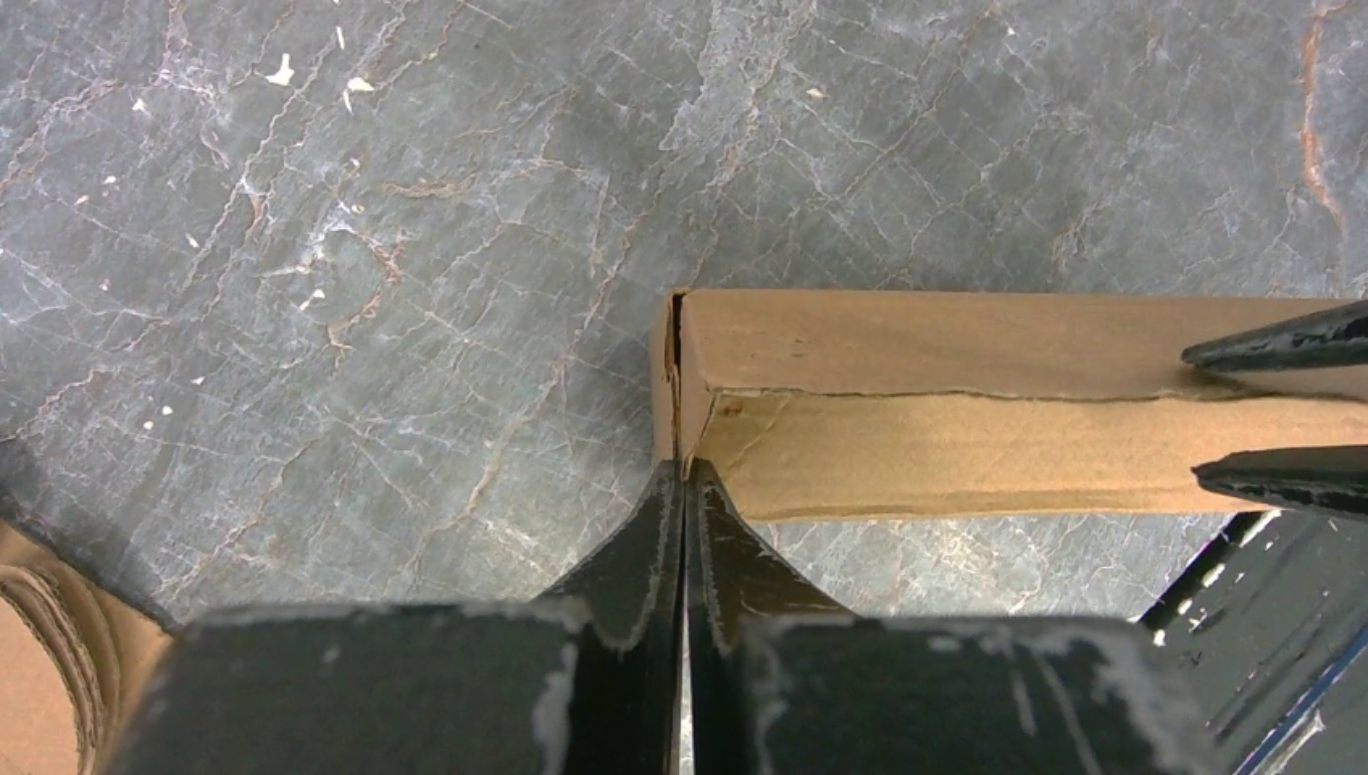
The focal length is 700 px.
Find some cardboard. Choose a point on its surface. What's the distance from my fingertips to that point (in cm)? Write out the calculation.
Where the fingertips would meet: pixel (685, 477), depth: about 14.9 cm
Cardboard: pixel (881, 383), depth: about 13.1 cm
Forward = object depth - fingertip depth = 13.1 - 14.9 = -1.8 cm
Right of the fingertips: about 3.7 cm
Down from the fingertips: about -2.0 cm
Straight-line distance = sqrt(forward^2 + right^2 + down^2) = sqrt((-1.8)^2 + 3.7^2 + (-2.0)^2) = 4.6 cm
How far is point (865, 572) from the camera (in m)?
0.248
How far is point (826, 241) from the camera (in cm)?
25.0
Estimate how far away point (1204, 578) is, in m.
0.261
